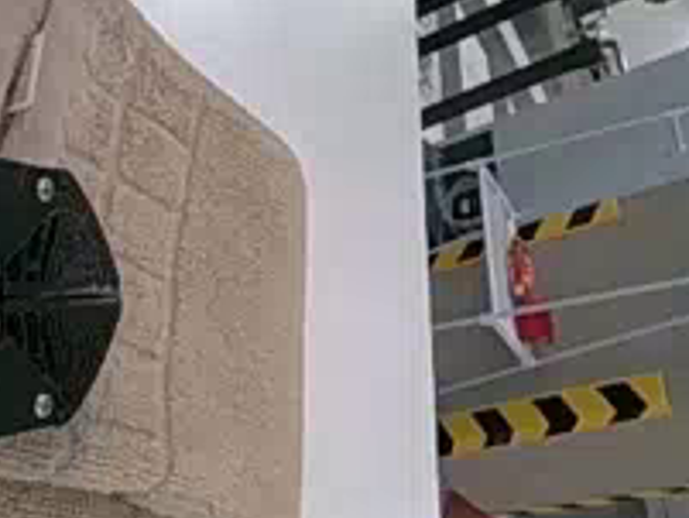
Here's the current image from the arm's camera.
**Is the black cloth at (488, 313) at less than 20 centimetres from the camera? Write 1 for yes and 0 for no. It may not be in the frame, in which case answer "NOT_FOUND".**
NOT_FOUND

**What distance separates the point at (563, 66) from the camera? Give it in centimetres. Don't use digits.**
Two hundred ten centimetres

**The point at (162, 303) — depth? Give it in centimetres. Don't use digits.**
Twenty-five centimetres

